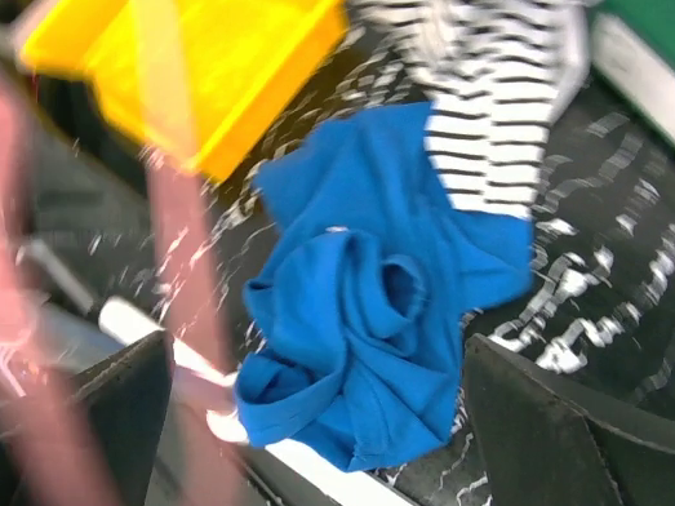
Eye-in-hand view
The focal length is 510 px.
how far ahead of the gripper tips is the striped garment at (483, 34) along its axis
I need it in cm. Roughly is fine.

Around 32 centimetres forward.

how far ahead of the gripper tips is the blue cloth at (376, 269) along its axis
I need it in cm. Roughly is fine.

Roughly 16 centimetres ahead of the tips.

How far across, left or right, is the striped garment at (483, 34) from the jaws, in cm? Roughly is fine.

13 centimetres right, more or less.

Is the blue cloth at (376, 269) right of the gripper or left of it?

Going by the photo, right.

